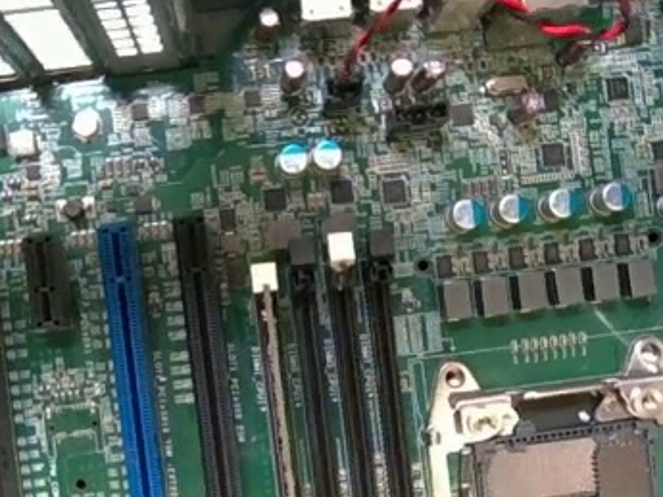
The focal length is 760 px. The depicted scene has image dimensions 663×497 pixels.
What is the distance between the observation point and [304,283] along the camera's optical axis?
20.1cm

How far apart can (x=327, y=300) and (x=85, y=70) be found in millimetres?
92

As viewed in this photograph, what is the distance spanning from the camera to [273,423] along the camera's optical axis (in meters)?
0.207

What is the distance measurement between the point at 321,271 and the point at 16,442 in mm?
98

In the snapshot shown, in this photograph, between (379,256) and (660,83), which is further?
(660,83)

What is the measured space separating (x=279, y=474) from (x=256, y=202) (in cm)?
7.6

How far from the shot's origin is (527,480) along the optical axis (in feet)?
0.699

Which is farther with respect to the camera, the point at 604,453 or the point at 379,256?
the point at 604,453

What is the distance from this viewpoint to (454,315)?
0.210 m

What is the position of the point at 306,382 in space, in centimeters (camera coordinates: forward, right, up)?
(20.8, -0.7, -3.7)

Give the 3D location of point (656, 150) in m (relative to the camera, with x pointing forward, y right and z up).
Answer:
(0.226, 0.091, 0.027)

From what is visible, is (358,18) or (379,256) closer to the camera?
(379,256)

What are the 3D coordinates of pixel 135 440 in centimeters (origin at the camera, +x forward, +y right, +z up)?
(19.4, -5.2, -5.1)

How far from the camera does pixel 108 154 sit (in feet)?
0.688

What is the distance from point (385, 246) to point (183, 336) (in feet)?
0.200

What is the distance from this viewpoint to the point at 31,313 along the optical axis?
193mm

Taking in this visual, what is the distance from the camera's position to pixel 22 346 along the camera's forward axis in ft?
0.664

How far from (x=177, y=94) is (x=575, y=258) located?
12.1cm

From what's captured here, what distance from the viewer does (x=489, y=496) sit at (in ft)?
0.693

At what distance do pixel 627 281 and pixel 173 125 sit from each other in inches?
5.25

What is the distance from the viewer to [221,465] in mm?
198
